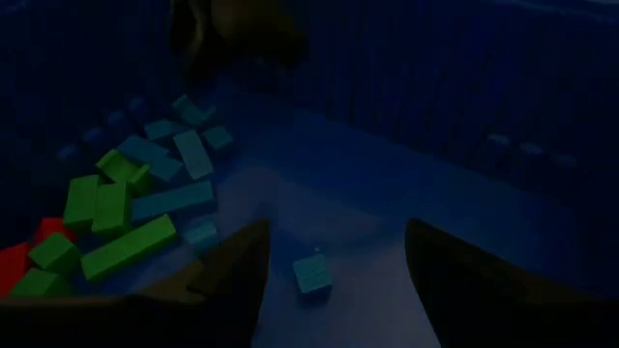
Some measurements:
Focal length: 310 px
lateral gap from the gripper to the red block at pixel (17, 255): left: 29 cm
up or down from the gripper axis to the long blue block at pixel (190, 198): down
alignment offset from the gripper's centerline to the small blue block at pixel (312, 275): left: 1 cm, down: 12 cm
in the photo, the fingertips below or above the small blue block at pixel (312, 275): above
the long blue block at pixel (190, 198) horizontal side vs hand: left
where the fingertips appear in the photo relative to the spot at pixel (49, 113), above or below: below
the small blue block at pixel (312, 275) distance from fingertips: 18 cm
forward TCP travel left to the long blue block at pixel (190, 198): 22 cm
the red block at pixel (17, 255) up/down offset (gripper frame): down: 12 cm
